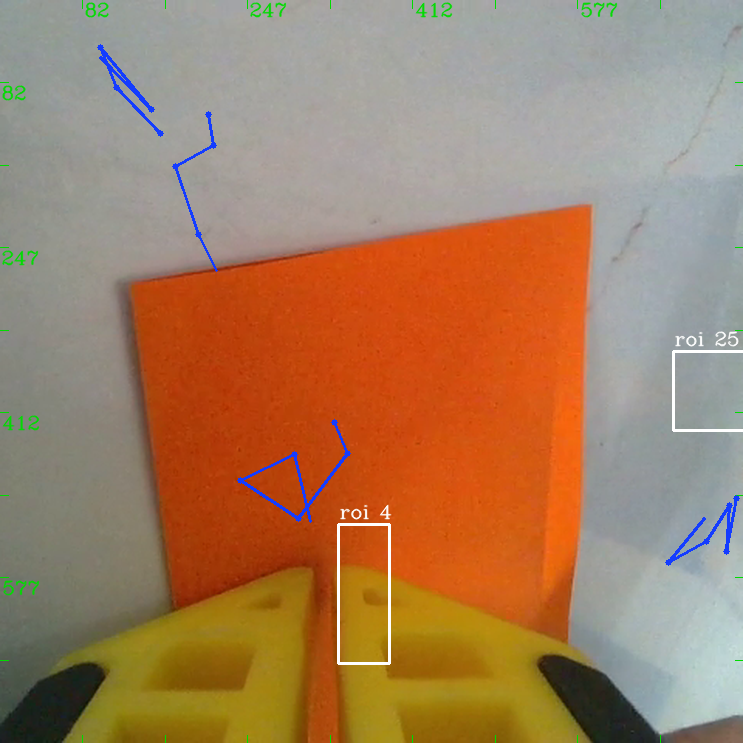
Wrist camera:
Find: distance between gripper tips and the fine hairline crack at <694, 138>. Approx. 5.4 in.
